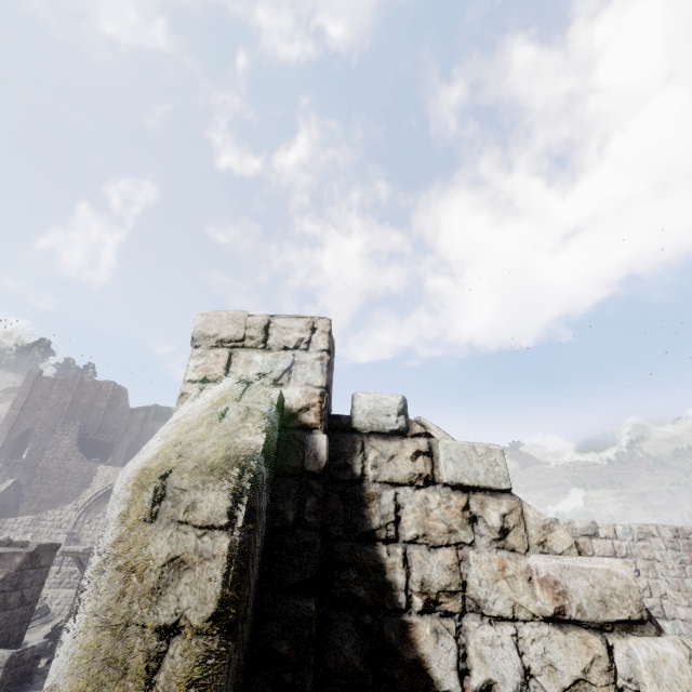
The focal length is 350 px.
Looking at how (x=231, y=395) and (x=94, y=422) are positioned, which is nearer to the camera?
(x=231, y=395)

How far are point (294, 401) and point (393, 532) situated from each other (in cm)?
127

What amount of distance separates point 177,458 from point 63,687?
3.15 feet

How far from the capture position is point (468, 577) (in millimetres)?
2514

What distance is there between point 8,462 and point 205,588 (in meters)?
56.9

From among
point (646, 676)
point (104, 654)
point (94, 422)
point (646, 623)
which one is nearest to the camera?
point (104, 654)

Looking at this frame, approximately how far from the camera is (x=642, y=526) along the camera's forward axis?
10711 millimetres

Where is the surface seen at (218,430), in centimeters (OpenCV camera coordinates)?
(-76, 50, 206)

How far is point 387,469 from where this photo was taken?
2.87 meters

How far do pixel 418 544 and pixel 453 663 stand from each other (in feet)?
2.29

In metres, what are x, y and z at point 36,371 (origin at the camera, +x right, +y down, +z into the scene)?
(-42.50, 3.49, 47.47)

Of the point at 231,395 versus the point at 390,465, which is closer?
the point at 231,395

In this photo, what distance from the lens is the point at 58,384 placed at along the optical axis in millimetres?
47969

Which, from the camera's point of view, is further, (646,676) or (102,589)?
(646,676)

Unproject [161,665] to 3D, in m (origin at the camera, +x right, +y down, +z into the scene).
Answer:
(-0.79, 1.37, 1.49)

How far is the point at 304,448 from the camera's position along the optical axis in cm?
270

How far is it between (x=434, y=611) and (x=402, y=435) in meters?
1.23

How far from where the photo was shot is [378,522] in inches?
105

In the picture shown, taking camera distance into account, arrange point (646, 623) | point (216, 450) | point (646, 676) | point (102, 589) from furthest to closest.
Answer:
point (646, 623) > point (646, 676) > point (216, 450) > point (102, 589)

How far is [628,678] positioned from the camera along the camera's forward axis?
227 cm

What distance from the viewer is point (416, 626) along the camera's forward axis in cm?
237

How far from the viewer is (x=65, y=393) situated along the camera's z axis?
156 ft

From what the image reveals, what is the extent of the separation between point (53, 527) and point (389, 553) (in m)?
35.6
